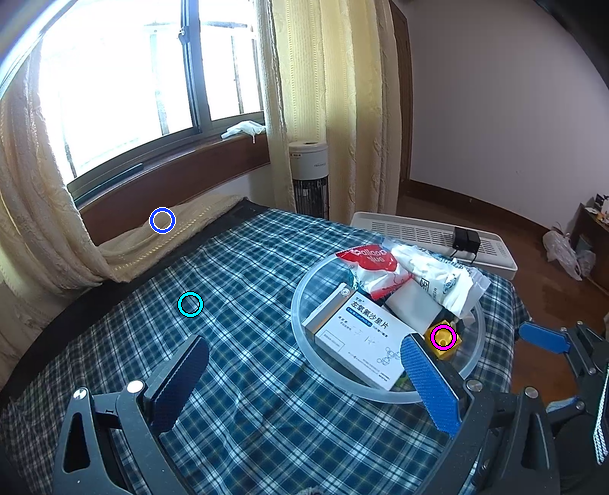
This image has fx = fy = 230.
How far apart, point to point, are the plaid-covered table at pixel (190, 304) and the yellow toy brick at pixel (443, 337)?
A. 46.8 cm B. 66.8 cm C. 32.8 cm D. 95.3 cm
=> C
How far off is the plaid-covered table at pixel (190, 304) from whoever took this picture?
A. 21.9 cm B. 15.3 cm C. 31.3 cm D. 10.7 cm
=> C
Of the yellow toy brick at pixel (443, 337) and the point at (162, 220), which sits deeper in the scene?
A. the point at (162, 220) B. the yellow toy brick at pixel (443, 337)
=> A
